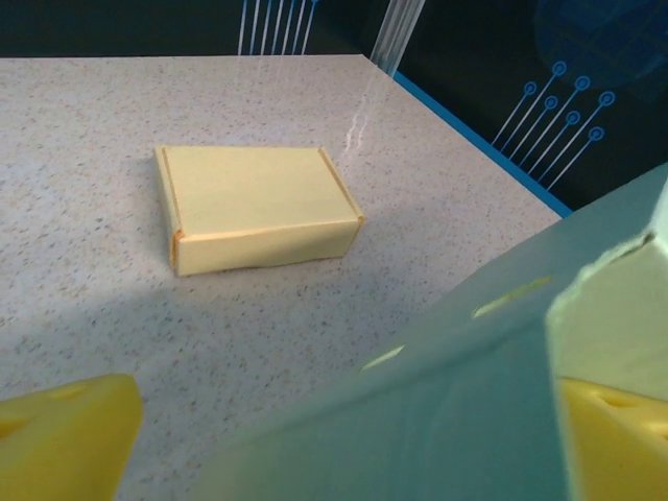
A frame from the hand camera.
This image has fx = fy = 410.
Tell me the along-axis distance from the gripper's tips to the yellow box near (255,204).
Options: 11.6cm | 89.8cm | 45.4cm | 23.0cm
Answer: 23.0cm
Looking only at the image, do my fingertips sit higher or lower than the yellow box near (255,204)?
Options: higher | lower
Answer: lower
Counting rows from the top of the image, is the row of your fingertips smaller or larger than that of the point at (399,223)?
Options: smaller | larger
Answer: larger
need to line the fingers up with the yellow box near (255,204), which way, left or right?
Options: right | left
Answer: left
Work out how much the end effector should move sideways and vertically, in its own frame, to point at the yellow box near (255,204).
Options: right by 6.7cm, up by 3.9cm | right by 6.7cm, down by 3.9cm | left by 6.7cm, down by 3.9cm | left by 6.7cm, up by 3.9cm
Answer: left by 6.7cm, down by 3.9cm
